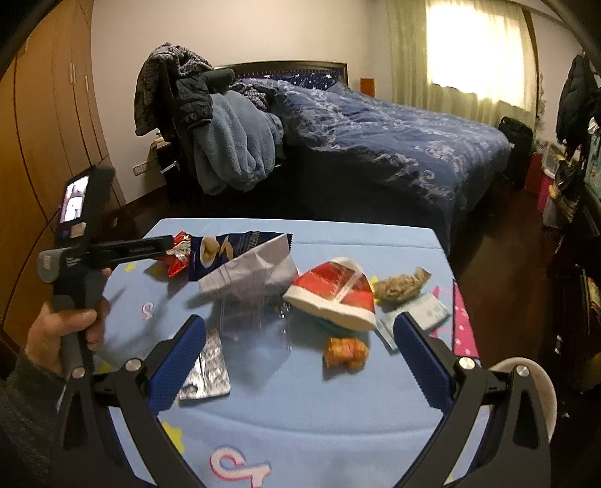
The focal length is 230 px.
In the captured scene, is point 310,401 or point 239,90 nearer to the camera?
point 310,401

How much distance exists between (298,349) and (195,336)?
0.149m

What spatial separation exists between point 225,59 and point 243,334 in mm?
2478

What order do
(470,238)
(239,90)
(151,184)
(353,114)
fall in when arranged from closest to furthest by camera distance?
(239,90) → (353,114) → (470,238) → (151,184)

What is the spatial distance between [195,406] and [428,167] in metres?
0.640

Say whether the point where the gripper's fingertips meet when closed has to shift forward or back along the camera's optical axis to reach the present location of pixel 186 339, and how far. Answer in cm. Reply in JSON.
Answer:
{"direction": "back", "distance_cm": 4.4}

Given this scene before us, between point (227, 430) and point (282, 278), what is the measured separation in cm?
16.5

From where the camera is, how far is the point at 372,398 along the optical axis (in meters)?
0.173

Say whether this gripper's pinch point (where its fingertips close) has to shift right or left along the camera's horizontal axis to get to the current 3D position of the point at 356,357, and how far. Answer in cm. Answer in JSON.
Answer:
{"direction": "right", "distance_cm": 5.0}

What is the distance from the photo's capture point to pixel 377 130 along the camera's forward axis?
68.6cm

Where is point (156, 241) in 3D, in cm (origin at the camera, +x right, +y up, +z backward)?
(-15.2, 0.9, -20.8)

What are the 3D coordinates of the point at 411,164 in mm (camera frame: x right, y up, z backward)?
(279, 215, -514)

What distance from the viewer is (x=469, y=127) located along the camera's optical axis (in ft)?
3.167

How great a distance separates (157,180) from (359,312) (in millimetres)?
2205

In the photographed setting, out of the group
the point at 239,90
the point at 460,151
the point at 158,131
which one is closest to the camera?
the point at 460,151

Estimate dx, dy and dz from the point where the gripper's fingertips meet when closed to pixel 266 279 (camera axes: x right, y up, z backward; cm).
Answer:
(-3.6, 0.6, -10.1)

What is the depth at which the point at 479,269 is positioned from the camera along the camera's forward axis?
2.970ft

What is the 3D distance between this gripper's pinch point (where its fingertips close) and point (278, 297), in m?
0.130

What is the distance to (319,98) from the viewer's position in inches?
31.45

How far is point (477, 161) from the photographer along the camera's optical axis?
556 millimetres

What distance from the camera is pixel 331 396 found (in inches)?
7.08

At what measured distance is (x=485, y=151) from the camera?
62.2cm

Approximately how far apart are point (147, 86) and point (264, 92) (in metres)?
0.480

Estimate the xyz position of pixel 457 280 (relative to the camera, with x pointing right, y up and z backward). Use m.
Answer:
(0.707, -0.140, -0.867)

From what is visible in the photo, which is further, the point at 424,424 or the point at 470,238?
the point at 470,238

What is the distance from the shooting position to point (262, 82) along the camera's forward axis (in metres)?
0.826

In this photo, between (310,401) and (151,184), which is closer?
(310,401)
